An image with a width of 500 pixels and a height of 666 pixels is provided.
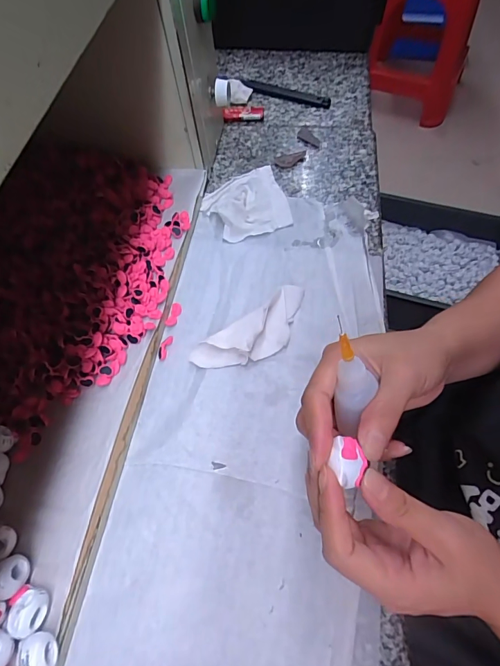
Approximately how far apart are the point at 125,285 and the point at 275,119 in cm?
32.2

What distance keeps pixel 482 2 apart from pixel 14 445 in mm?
2027

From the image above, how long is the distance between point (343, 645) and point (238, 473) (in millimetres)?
124

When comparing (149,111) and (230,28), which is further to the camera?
(230,28)

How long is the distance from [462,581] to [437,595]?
0.046ft

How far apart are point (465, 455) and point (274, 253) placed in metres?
0.25

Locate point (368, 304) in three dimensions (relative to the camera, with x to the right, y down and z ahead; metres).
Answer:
(0.109, -0.026, 0.368)

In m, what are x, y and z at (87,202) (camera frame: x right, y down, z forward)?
(-0.162, -0.130, 0.396)

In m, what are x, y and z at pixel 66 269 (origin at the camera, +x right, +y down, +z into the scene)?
(-0.165, -0.057, 0.358)

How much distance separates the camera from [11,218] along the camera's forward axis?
1.279 feet

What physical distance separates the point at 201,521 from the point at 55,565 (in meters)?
0.10

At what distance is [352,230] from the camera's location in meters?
0.42

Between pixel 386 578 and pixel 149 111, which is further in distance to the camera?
pixel 149 111

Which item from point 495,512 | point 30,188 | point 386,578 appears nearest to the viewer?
point 386,578

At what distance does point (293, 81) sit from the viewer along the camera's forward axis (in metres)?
0.56

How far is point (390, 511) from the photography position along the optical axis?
0.20m

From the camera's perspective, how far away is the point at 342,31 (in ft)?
2.25

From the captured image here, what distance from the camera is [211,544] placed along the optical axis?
0.922ft

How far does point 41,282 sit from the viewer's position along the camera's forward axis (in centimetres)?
35.6

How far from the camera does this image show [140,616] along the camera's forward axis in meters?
0.26

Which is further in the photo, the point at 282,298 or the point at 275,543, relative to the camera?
the point at 282,298

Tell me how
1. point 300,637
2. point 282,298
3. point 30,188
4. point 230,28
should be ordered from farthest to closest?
1. point 230,28
2. point 30,188
3. point 282,298
4. point 300,637

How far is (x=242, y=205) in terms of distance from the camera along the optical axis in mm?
424
